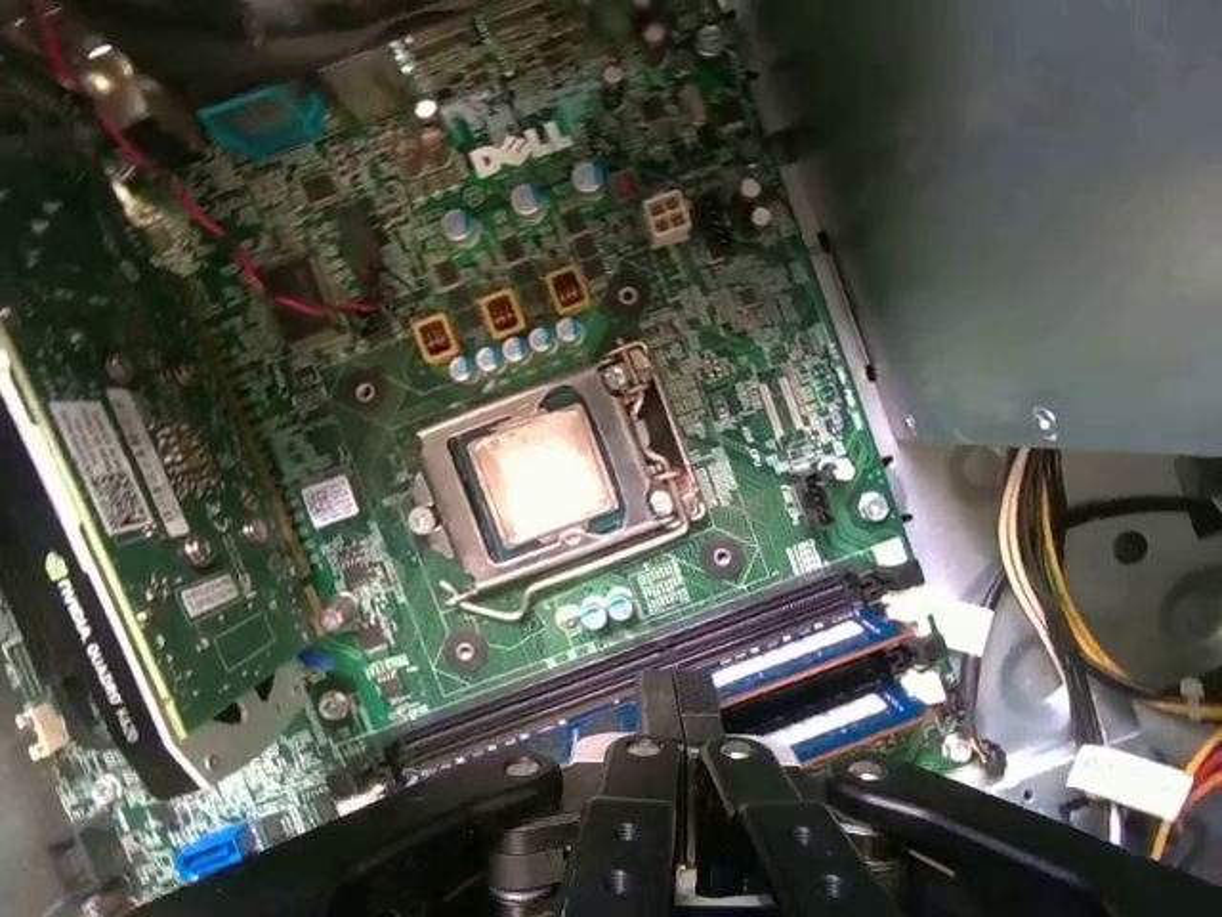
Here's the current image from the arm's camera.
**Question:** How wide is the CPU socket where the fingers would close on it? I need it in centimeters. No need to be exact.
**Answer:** 7 cm.

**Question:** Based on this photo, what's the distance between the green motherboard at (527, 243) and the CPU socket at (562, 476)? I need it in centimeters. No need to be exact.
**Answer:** 6 cm.

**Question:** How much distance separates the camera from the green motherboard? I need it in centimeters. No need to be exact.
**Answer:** 20 cm.

